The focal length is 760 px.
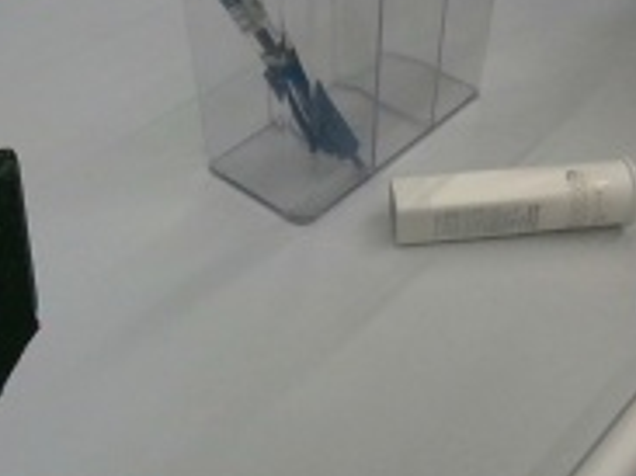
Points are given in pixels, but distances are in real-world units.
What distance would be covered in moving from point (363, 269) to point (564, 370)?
79mm

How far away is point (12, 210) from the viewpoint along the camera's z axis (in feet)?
0.29

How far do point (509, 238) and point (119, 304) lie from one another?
5.87 inches

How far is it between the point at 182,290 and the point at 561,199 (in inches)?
5.62

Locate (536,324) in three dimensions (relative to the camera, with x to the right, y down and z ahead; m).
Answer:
(0.075, 0.030, 0.263)

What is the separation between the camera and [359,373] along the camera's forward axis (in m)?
0.25

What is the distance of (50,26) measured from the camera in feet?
1.39

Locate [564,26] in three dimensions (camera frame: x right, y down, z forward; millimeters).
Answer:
(132, -114, 409)

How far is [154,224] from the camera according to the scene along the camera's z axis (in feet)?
1.00

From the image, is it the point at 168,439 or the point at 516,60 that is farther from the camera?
the point at 516,60

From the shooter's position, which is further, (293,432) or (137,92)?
(137,92)

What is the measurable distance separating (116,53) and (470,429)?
27.7 centimetres

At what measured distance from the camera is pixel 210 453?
229 millimetres

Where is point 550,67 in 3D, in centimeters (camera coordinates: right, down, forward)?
(11.6, -8.5, 37.9)

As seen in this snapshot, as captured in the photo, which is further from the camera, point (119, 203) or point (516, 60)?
point (516, 60)

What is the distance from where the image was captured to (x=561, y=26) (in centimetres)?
40.9

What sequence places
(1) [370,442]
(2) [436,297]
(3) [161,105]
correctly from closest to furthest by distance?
(1) [370,442]
(2) [436,297]
(3) [161,105]

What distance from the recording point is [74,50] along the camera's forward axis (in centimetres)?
40.6

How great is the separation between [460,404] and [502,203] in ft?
0.26

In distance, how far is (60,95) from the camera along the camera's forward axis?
0.37 meters

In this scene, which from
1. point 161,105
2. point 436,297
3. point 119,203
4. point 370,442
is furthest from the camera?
point 161,105

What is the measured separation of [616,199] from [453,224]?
6.0cm

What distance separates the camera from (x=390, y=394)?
244 mm
